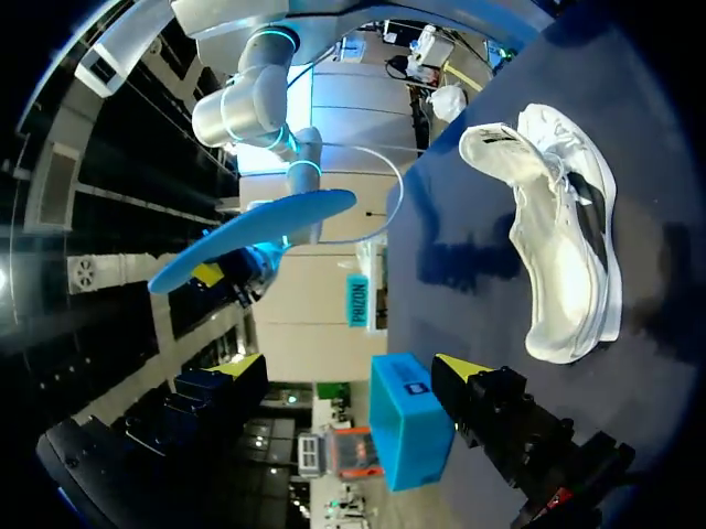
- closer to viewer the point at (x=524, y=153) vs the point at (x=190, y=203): The point at (x=524, y=153)
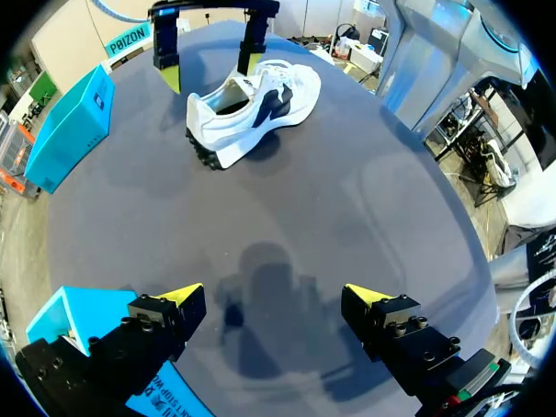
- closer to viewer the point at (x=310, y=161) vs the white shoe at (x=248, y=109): The white shoe at (x=248, y=109)
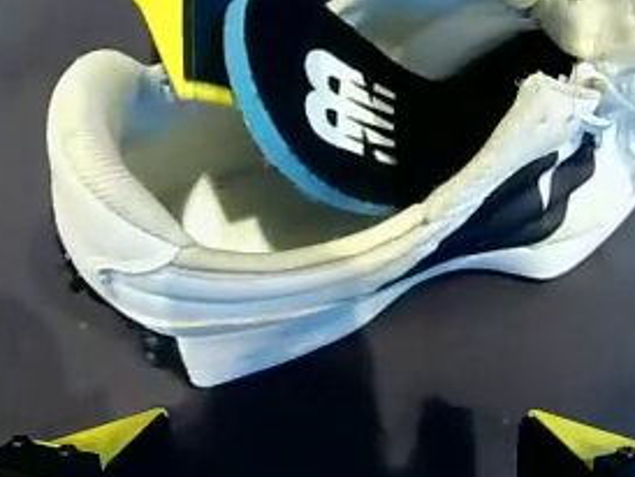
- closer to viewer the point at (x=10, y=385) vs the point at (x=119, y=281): The point at (x=119, y=281)
